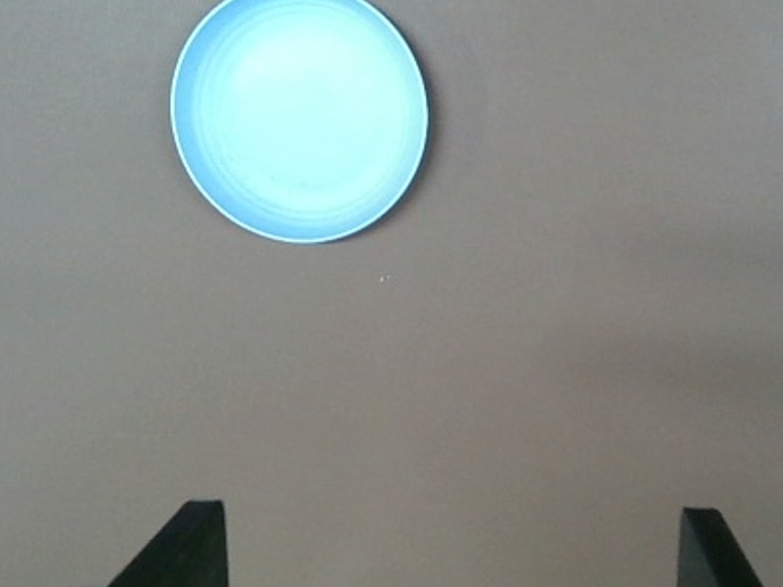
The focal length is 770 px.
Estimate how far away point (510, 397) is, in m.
0.652
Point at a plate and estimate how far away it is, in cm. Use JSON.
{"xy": [300, 114], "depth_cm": 60.5}
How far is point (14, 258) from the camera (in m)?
0.639
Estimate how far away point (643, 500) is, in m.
0.666
